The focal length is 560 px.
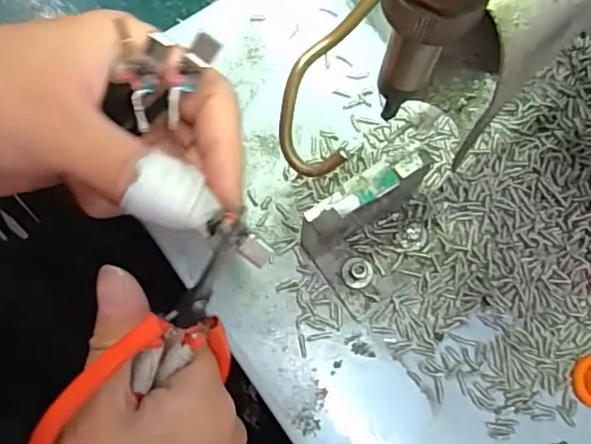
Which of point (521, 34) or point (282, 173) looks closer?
point (521, 34)

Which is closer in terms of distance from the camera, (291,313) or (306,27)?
(291,313)

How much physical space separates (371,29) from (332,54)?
2.2 centimetres

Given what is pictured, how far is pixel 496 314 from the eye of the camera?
0.223 m

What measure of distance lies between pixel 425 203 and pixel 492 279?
0.133 feet

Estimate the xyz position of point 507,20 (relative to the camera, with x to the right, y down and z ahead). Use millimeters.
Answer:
(46, -44, 126)

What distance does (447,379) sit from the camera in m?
0.216

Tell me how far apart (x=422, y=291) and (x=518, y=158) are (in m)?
0.072

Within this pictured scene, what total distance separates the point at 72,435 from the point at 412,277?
0.446 ft

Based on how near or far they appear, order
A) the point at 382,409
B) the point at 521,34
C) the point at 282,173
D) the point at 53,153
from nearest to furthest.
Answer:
the point at 521,34
the point at 53,153
the point at 382,409
the point at 282,173

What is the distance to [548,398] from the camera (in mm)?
215

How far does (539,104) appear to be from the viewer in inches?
9.80

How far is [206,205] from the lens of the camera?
0.558 ft

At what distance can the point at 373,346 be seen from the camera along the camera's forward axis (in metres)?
0.219

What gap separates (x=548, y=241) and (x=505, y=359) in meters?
0.052

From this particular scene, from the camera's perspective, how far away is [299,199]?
23.7 centimetres

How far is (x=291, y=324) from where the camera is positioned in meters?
0.221

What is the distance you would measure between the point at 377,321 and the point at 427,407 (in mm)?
38

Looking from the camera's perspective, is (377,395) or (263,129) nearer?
(377,395)

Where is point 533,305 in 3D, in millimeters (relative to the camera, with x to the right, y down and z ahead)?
(95, 34, 224)

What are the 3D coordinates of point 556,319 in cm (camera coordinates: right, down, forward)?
(10.4, 3.9, 22.3)

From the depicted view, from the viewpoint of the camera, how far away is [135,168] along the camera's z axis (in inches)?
6.48

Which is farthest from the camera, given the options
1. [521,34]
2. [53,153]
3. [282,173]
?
[282,173]
